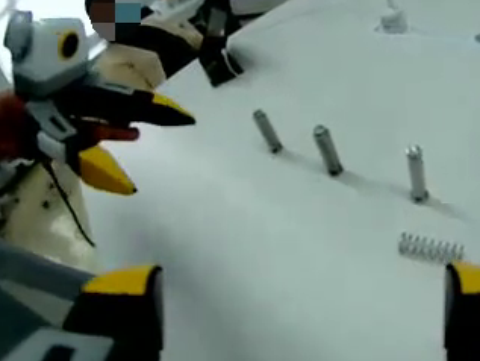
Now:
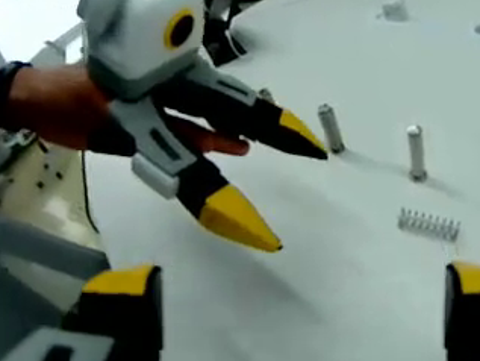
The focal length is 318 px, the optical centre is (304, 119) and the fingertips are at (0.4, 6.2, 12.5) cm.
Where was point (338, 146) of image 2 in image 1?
[336, 168]
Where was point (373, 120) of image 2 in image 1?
[372, 139]
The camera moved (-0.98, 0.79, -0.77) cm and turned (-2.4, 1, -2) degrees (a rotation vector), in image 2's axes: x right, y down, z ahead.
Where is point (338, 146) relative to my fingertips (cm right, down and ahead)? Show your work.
Same point in image 1: (336, 168)
Lens distortion: small
Without the rotation = (336, 168) rotated by (2.4, -1, 2) degrees = (329, 155)
Shift in x = 329 - 338 = -9 px, too small to triangulate
Estimated depth: about 32.9 cm
Right of the camera = (x - centre x) * depth / focal length = (338 - 304) * 32.9 / 318 = 3.5 cm
Down from the camera = (y - centre y) * depth / focal length = (146 - 119) * 32.9 / 318 = 2.8 cm
From the fingertips = (right, down, depth) - fingertips = (3.5, 2.8, 32.9) - (0.4, 6.2, 12.5) = (3.1, -3.4, 20.4) cm
If I closed now, would that point be between the fingertips? no
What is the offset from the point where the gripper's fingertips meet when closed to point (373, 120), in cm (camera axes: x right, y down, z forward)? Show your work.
Same point in image 1: (372, 139)
Lens distortion: small
Without the rotation = (372, 139) rotated by (2.4, -1, 2) degrees = (366, 128)
Shift in y = 128 - 120 = 8 px, too small to triangulate
Estimated depth: about 35.7 cm
Right of the camera = (x - centre x) * depth / focal length = (373 - 304) * 35.7 / 318 = 7.7 cm
Down from the camera = (y - centre y) * depth / focal length = (120 - 119) * 35.7 / 318 = 0.1 cm
From the fingertips = (right, down, depth) - fingertips = (7.7, 0.1, 35.7) - (0.4, 6.2, 12.5) = (7.3, -6.1, 23.2) cm
If I closed now, would that point be between the fingertips? no
